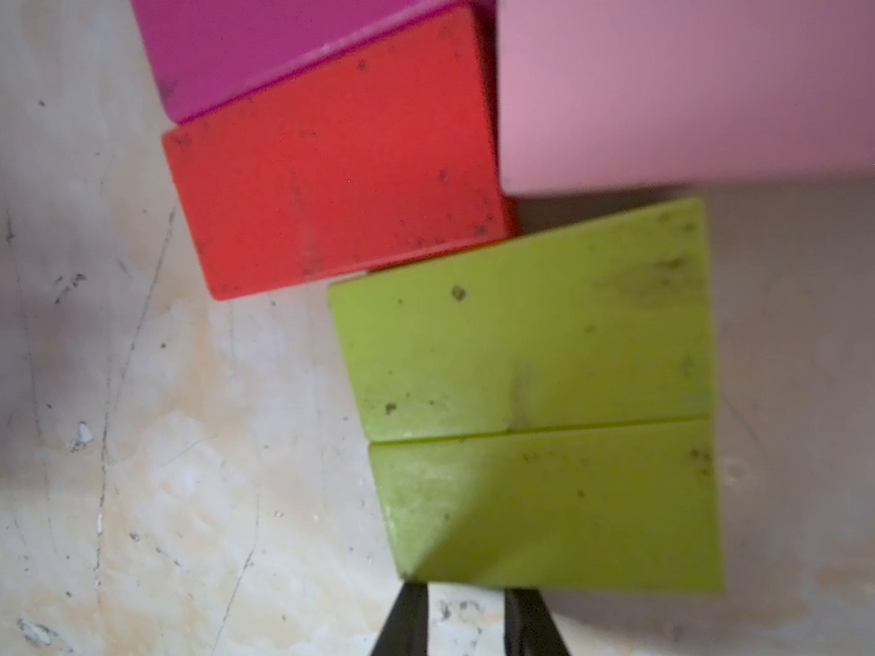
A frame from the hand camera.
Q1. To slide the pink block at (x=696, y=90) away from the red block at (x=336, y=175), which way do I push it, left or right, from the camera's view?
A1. right

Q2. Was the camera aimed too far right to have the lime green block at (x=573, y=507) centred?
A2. no

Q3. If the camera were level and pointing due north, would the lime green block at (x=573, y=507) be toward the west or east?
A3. east

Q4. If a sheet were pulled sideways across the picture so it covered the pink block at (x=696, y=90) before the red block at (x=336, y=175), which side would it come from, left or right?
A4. right

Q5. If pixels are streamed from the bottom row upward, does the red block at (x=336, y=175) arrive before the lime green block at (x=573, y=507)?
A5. no

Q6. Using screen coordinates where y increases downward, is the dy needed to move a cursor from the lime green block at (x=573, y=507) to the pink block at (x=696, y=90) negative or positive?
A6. negative

